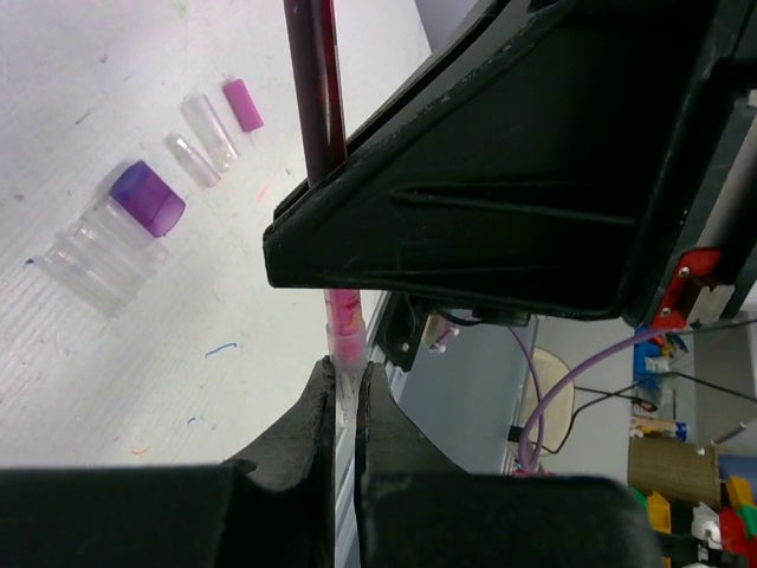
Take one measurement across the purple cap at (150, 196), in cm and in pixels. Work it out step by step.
Actual span ≈ 2.4 cm
Edges: (133, 215), (164, 183)
Span in pixels = sqrt((164 - 133)^2 + (215 - 183)^2) = 45 px
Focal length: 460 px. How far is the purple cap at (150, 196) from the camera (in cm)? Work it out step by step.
Distance from the camera = focal length * actual span / span in pixels = 460 * 2.4 / 45 = 24.5 cm
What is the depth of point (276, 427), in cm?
9.0
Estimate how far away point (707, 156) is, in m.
0.077
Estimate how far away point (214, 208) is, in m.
0.282
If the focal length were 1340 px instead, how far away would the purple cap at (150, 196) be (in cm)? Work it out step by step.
Distance from the camera = focal length * actual span / span in pixels = 1340 * 2.4 / 45 = 71.5 cm
